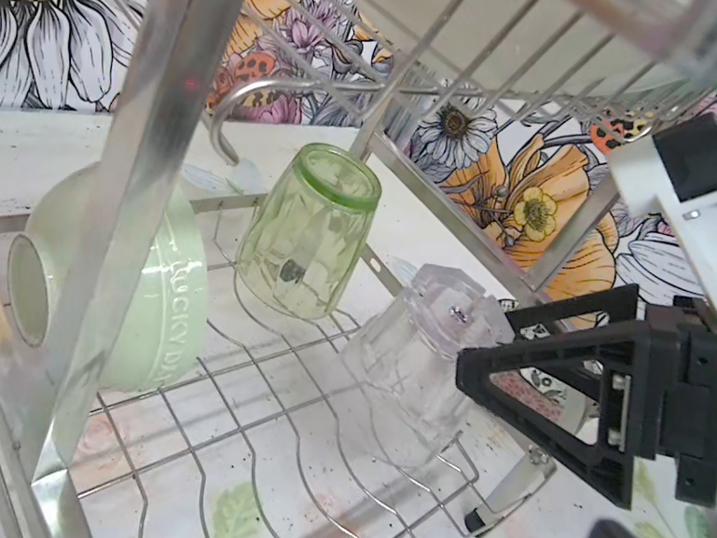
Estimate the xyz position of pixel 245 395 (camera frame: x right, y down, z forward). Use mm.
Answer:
(-82, 81, 439)

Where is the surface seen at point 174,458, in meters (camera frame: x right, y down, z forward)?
(-0.112, 0.105, 0.375)

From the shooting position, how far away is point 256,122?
78.0 cm

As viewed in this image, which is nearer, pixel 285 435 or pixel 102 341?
pixel 102 341

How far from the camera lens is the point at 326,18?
0.74 meters

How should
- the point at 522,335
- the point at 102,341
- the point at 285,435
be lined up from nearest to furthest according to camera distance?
the point at 102,341 → the point at 522,335 → the point at 285,435

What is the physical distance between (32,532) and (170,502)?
0.20 metres

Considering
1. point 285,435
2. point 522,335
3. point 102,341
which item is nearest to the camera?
point 102,341

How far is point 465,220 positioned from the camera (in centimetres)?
44.9

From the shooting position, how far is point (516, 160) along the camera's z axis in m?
0.86

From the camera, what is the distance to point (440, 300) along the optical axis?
38.4 centimetres

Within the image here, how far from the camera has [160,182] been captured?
127 mm

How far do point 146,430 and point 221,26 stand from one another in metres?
0.32

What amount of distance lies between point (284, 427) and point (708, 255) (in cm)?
27.1

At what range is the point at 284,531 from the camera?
385 millimetres

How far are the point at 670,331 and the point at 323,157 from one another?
0.770ft

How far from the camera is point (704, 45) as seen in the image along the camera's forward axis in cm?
6.6

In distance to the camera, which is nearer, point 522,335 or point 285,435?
point 522,335

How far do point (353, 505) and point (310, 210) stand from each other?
0.592 ft

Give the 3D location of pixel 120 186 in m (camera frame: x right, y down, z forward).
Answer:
(-0.050, -0.016, 0.125)

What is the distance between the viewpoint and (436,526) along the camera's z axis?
1.475ft

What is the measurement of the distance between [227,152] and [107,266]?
0.51 metres

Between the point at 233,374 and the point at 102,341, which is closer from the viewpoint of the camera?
the point at 102,341
